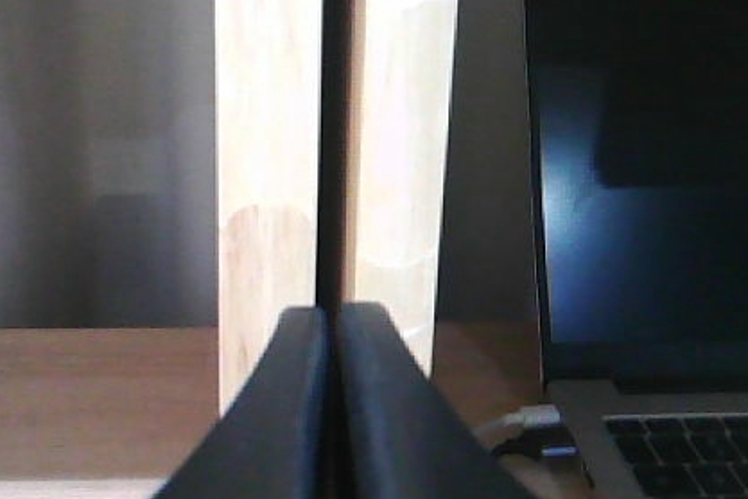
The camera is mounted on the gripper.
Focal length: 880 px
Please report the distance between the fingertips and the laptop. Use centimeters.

39.1

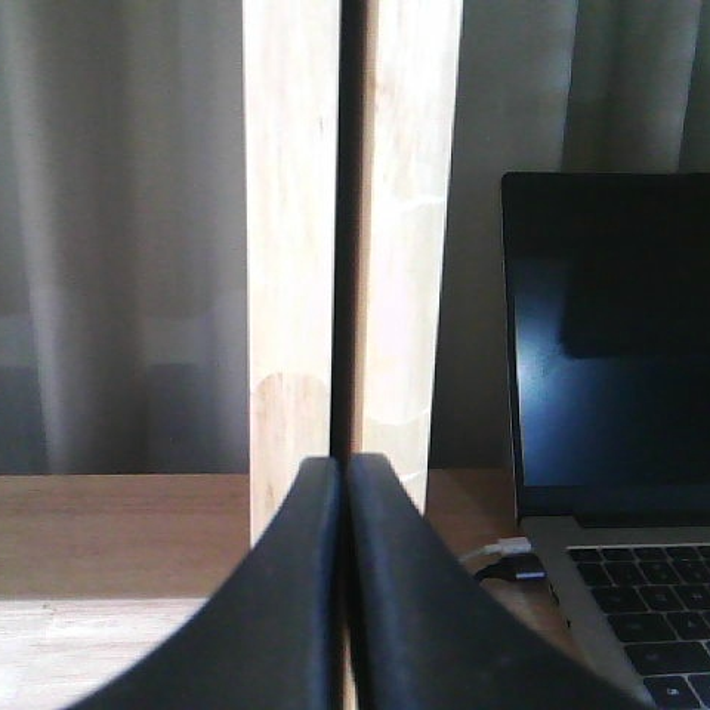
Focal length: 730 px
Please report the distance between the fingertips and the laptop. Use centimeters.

39.2

